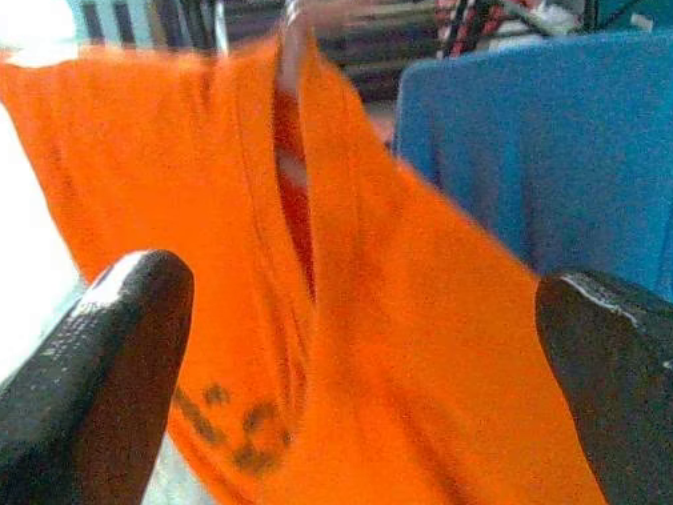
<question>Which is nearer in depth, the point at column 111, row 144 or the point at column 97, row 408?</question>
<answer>the point at column 97, row 408</answer>
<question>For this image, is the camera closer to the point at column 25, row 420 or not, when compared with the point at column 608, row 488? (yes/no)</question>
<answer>yes</answer>
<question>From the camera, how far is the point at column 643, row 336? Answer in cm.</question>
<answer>approximately 7.1 cm</answer>
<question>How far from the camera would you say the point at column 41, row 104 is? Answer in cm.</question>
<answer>approximately 24.4 cm</answer>
